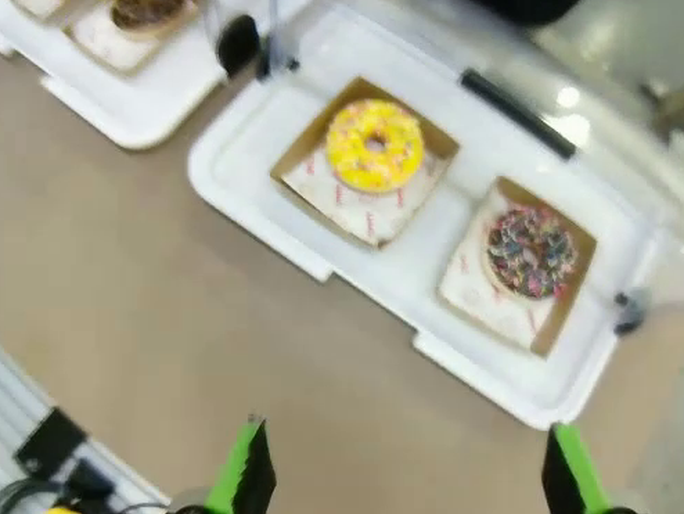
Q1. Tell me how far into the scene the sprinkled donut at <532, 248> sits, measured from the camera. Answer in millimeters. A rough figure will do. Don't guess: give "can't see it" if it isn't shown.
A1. 455 mm

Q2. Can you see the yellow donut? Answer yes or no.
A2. yes

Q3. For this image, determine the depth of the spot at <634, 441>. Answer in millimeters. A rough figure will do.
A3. 464 mm

